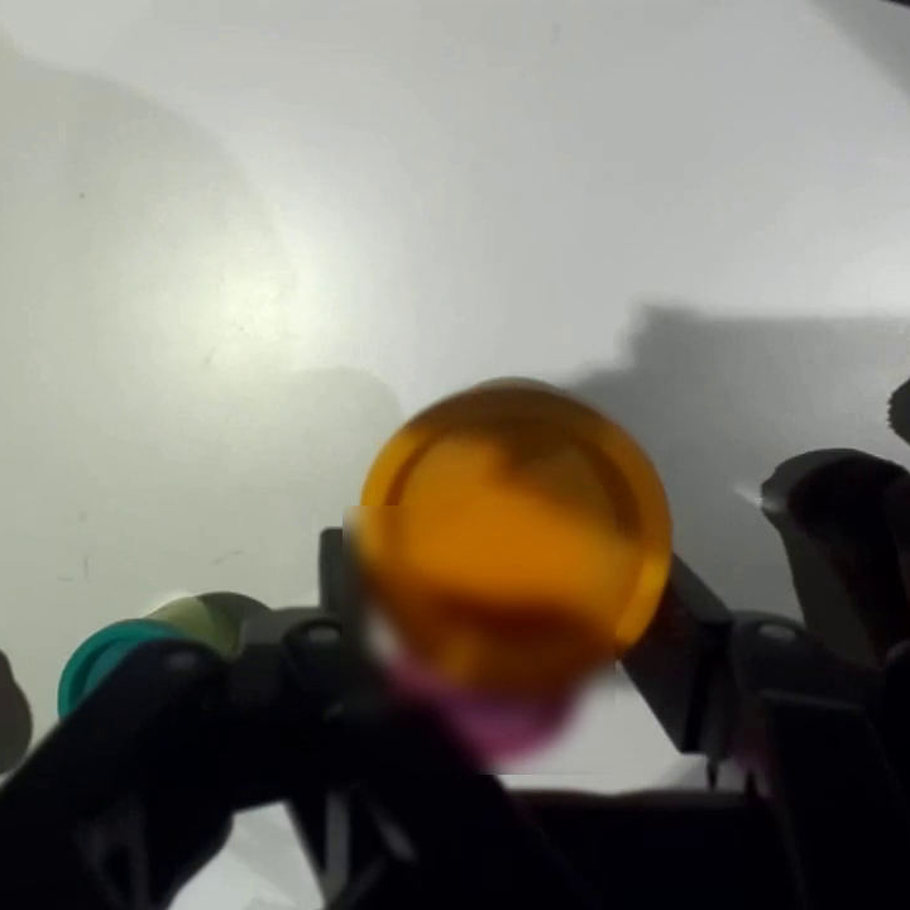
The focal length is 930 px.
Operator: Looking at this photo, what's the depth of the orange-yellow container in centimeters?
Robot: 15 centimetres.
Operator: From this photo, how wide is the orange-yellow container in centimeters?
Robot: 5 centimetres.
